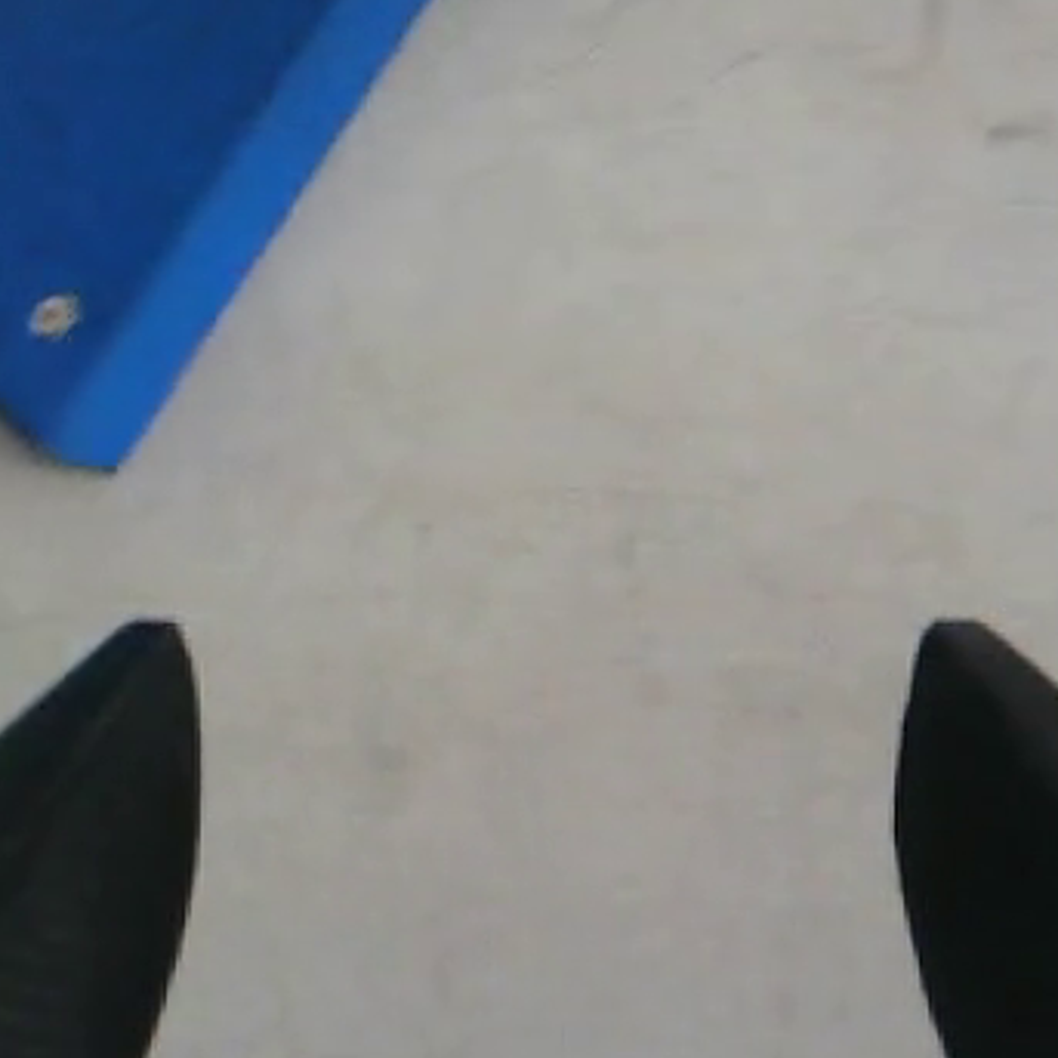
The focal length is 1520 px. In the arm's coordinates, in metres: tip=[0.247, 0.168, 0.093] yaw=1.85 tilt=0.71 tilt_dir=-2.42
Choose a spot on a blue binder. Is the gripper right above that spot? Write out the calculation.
Blue binder: pixel (23, 23)
Where the gripper would land: (787, 740)
Gap right in the image ≈ -0.128 m
Gap up in the image ≈ 0.120 m
Image right, in the arm's axes = (cos(yaw), sin(yaw)) = (cos(1.85), sin(1.85)) = (-0.276, 0.961)
Image up, in the arm's axes = (-sin(yaw), cos(yaw)) = (-0.961, -0.276)
Move = gap right * image right + gap up * image up = -0.128 * (-0.276, 0.961) + 0.120 * (-0.961, -0.276) = (-0.080, -0.156) m
New position = tip + move = (0.247, 0.168) + (-0.080, -0.156) = (0.167, 0.012) m
Distance to move = sqrt((-0.080)^2 + (-0.156)^2) = 0.175 m
Lined up (within 0.02 m)? 0.175 >= 0.02, so no
